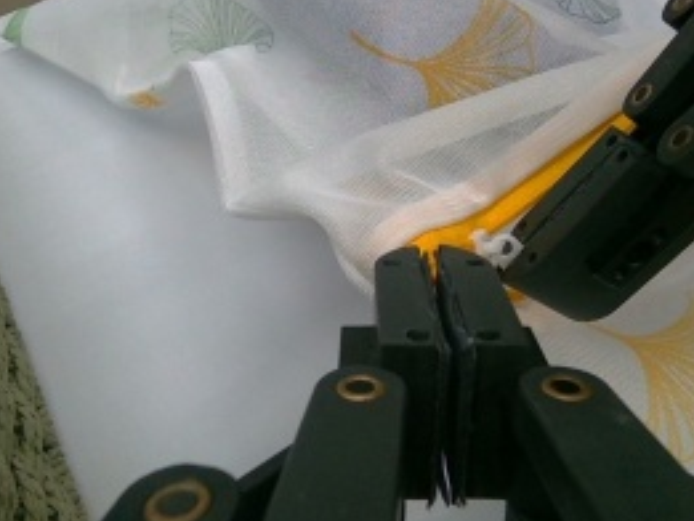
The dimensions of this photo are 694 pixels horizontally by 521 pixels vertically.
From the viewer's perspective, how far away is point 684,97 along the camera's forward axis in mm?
101

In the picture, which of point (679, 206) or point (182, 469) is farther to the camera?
point (679, 206)

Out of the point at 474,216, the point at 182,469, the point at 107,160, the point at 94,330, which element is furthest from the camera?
the point at 107,160

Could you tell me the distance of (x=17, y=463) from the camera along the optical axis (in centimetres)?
13.4

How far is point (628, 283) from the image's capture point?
10.8 centimetres

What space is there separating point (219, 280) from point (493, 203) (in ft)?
0.345

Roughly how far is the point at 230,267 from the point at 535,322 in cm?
10.5

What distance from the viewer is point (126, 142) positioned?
270mm

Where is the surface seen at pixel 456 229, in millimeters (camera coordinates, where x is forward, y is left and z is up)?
(135, -26, 7)

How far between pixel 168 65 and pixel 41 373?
0.563 ft

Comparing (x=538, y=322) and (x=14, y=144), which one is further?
(x=14, y=144)

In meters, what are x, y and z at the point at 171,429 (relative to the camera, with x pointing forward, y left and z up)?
(0.166, 0.050, -0.048)

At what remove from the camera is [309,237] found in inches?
8.19

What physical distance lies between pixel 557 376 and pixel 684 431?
95mm

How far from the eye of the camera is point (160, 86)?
0.289m

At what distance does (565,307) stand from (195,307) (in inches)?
4.87

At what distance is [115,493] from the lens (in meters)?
0.155

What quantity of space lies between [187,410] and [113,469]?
2.4 centimetres

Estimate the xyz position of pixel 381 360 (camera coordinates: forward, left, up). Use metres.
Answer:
(0.080, -0.005, -0.014)

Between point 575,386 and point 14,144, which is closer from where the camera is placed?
point 575,386

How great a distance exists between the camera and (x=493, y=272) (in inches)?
3.87

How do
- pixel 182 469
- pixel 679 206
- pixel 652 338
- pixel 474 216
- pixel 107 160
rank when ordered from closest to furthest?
pixel 182 469 → pixel 679 206 → pixel 474 216 → pixel 652 338 → pixel 107 160

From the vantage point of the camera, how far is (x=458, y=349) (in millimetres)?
81
